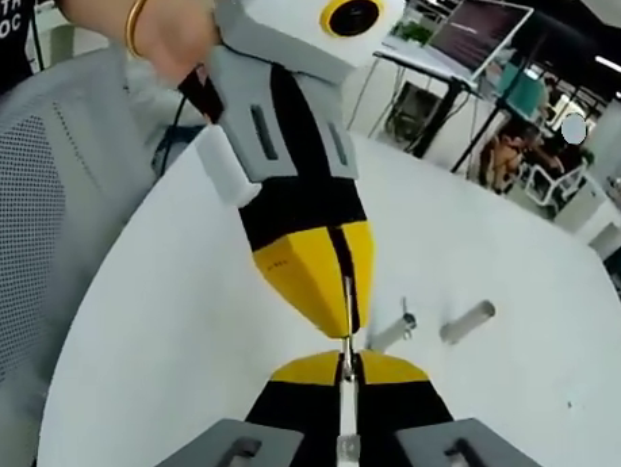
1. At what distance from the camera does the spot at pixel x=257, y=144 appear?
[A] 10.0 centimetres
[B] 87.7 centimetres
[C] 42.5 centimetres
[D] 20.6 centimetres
[A]
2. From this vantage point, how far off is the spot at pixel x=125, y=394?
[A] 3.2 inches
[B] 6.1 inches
[B]
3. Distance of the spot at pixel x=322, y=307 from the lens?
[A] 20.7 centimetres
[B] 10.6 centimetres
[B]
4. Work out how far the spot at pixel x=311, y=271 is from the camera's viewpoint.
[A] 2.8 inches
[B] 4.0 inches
[B]
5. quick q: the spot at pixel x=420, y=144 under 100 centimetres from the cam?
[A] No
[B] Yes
[B]
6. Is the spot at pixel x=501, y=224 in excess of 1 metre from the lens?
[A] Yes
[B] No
[B]
